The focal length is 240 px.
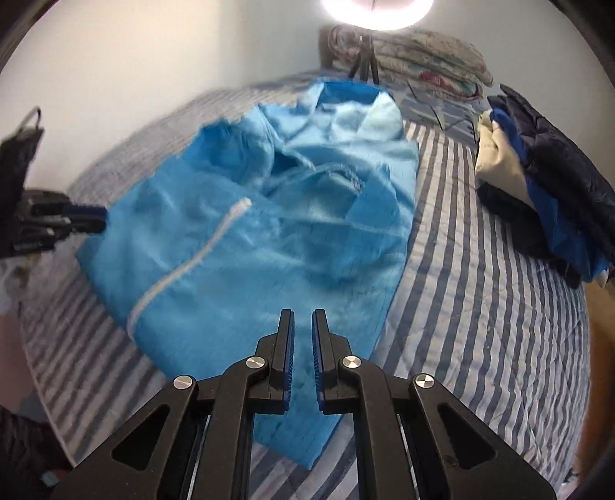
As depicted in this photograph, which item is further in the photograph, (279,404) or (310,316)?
(310,316)

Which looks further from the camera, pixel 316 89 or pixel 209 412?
pixel 316 89

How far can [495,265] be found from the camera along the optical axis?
0.744ft

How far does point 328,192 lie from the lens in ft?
0.69

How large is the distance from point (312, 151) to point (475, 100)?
1.08 meters

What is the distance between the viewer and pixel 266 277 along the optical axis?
0.17 meters

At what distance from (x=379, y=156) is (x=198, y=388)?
281mm

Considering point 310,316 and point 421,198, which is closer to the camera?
point 310,316

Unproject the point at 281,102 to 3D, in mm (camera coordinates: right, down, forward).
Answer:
(-46, -320, 414)

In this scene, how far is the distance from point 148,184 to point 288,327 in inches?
8.04

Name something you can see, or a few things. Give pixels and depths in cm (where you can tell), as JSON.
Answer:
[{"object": "folded floral quilt", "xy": [415, 50]}, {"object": "tripod", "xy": [363, 65], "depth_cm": 42.6}]

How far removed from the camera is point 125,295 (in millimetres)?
135

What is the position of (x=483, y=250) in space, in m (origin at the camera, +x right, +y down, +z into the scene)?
(0.228, -0.009, 0.238)

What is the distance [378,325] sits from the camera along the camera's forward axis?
0.15 meters

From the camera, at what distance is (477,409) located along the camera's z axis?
12.3 centimetres

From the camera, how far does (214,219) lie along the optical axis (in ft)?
0.62

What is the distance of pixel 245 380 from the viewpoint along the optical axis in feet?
0.22

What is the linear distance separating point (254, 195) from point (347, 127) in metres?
0.21
